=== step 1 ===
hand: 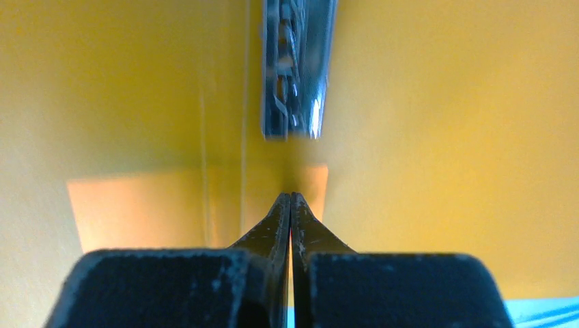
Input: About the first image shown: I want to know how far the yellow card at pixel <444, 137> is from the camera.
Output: From the look of it, the yellow card at pixel <444, 137> is 14.4 centimetres from the camera.
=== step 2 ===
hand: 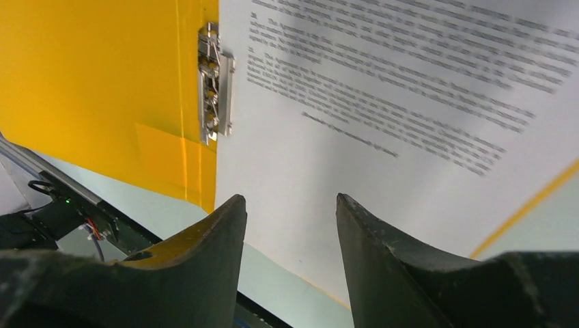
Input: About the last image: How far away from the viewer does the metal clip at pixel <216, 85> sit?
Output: Seen from the camera, the metal clip at pixel <216, 85> lies at a depth of 22.3 centimetres.
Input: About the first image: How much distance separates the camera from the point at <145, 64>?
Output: From the look of it, the point at <145, 64> is 11.5 centimetres from the camera.
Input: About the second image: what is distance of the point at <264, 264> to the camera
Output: The z-distance from the camera to the point at <264, 264> is 34.1 centimetres.
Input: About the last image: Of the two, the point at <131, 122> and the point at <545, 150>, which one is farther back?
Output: Seen from the camera, of the point at <131, 122> and the point at <545, 150> the further one is the point at <131, 122>.
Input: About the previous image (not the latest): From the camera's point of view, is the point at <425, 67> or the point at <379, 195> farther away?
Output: Of the two, the point at <379, 195> and the point at <425, 67>, the farther is the point at <379, 195>.
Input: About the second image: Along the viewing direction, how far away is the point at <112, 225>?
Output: The distance from the camera to the point at <112, 225> is 51.7 centimetres.
